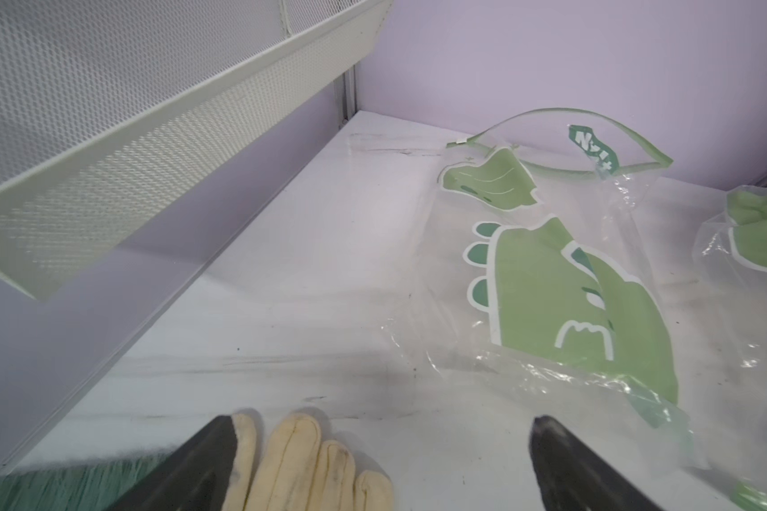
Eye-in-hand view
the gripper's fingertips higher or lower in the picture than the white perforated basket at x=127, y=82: lower
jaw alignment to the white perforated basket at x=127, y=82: left by 17.9 centimeters, up by 9.9 centimeters
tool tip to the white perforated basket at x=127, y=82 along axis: 17.6 centimeters
